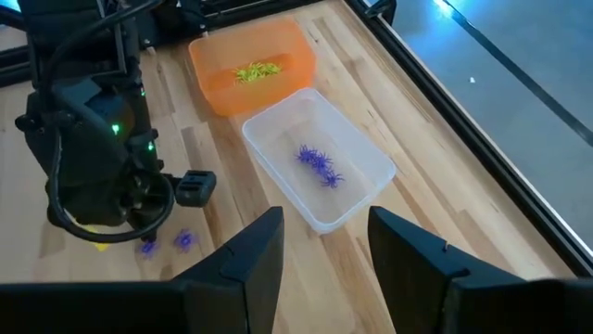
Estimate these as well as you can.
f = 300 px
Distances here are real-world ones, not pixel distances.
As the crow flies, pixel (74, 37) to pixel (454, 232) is 46.6cm.
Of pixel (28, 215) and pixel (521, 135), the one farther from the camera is pixel (521, 135).
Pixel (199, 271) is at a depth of 6.1cm.
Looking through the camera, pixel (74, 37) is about 24.8cm away.
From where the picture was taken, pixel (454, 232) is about 40.1cm away.
